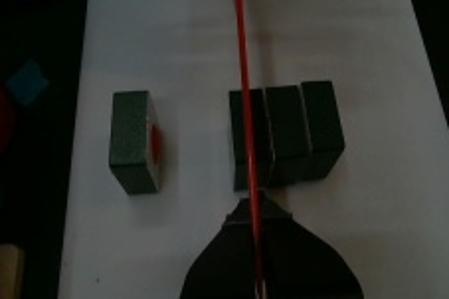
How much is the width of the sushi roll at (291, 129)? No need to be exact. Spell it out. Two centimetres.
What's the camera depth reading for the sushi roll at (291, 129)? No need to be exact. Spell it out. Sixteen centimetres.
